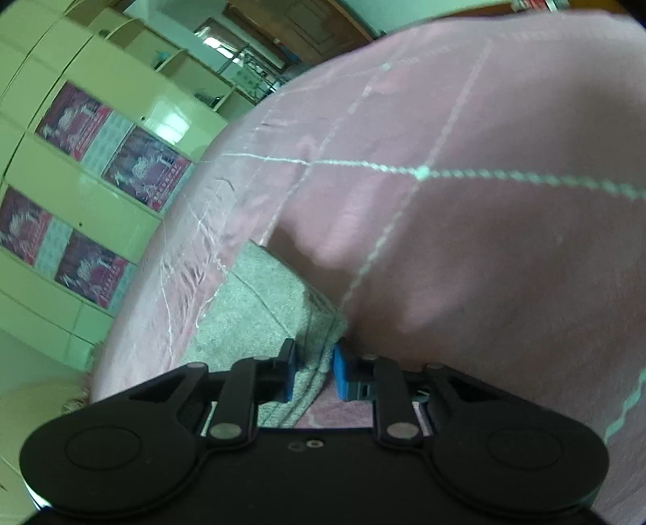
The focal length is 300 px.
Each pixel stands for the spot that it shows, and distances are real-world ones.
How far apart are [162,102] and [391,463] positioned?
1.971 metres

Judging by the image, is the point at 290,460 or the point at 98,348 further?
the point at 98,348

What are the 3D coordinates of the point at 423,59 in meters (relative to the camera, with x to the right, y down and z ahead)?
(0.096, -0.197, 0.208)

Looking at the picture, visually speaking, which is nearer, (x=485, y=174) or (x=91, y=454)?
(x=91, y=454)

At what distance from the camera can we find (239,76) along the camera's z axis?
292.7 cm

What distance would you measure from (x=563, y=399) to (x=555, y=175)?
0.288 ft

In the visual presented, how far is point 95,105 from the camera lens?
3.883 ft

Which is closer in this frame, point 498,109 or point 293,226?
point 498,109

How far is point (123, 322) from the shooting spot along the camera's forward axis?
79.3cm

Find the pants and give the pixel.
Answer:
(263,306)

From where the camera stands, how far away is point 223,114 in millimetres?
1681

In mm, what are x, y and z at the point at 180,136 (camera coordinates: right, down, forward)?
(-830, -845, 1540)

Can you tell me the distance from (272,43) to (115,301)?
473.5 centimetres

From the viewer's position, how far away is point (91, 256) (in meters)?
1.475

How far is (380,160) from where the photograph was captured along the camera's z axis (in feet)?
0.625

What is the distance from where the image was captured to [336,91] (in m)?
0.317

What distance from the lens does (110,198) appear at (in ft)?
4.719

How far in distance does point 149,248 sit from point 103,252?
0.811m
